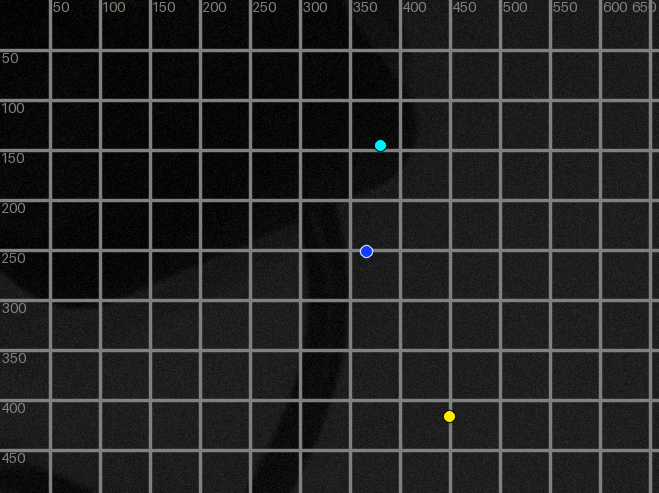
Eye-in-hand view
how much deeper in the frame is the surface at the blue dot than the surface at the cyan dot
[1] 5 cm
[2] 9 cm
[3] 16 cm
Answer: 2
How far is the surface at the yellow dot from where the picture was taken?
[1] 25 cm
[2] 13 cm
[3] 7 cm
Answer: 1
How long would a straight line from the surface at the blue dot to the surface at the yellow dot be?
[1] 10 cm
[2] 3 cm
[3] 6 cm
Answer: 3
